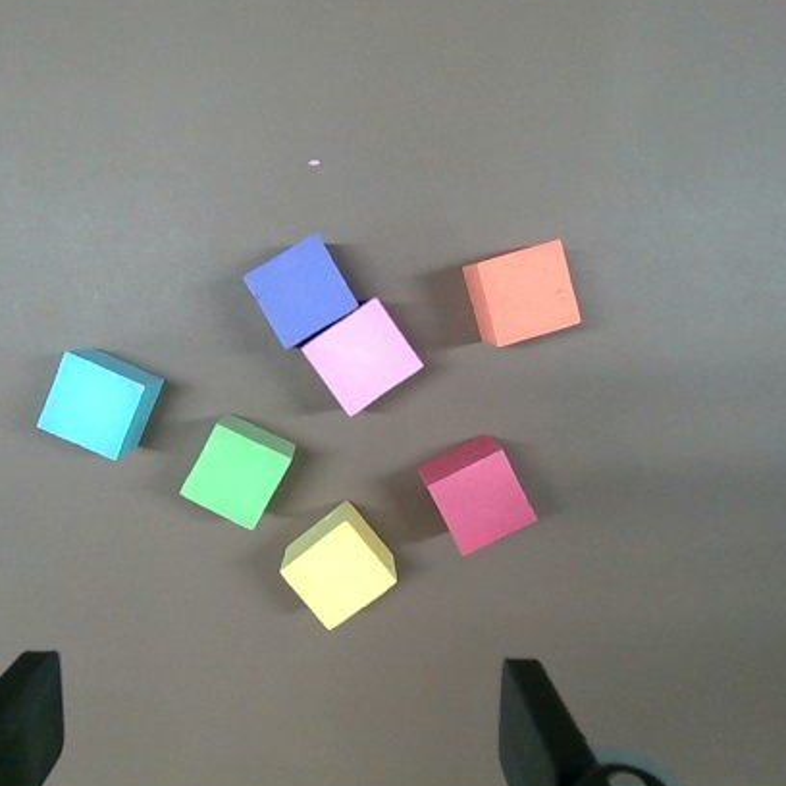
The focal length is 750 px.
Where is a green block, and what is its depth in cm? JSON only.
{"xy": [239, 469], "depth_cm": 53.5}
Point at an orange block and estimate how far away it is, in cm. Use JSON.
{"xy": [523, 291], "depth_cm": 51.6}
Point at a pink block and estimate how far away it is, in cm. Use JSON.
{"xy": [471, 482], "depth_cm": 53.6}
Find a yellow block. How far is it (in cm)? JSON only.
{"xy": [338, 565], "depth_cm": 54.5}
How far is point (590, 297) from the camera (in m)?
0.577
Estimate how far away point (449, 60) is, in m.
0.553
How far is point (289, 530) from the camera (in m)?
0.602
